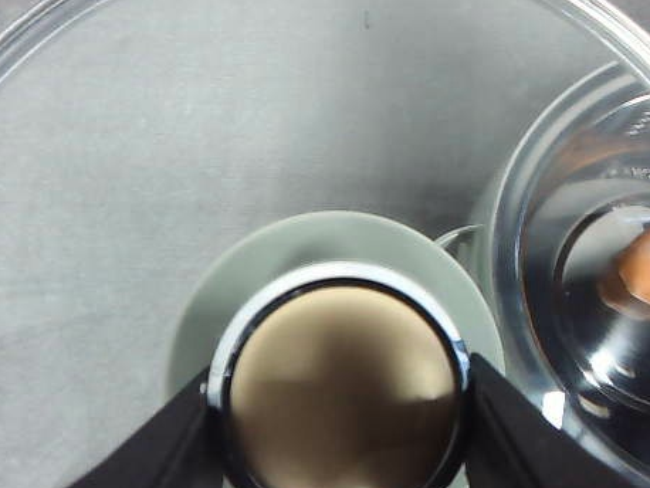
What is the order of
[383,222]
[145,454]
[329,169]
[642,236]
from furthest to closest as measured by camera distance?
[329,169] > [642,236] > [383,222] > [145,454]

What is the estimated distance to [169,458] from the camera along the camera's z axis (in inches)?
3.64

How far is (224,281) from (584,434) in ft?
0.852

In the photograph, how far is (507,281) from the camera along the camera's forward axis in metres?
0.306

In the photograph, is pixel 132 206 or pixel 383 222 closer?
pixel 383 222

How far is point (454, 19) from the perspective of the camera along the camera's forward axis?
0.502 m

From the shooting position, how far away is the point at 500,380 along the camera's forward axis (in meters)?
0.115

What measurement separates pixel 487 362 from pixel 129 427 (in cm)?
37.6

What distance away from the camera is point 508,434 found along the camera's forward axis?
0.315ft

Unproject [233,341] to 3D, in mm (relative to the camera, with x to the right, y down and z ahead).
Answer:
(-15, 16, 106)

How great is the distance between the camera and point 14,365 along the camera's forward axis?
0.467 m

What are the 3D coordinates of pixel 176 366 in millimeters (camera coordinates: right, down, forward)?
(-29, 24, 128)

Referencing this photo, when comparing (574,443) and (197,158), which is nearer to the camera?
(574,443)

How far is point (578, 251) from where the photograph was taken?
0.407 metres

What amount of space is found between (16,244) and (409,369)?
0.458 meters

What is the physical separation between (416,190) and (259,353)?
0.377 m

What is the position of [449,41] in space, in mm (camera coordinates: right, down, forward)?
(97, -159, 498)

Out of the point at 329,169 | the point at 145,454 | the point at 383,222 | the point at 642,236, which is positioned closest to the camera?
the point at 145,454

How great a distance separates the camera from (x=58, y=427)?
17.81 inches

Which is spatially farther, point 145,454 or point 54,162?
point 54,162

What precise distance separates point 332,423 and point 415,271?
0.034 metres

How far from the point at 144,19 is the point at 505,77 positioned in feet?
0.974

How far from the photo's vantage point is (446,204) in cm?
46.4
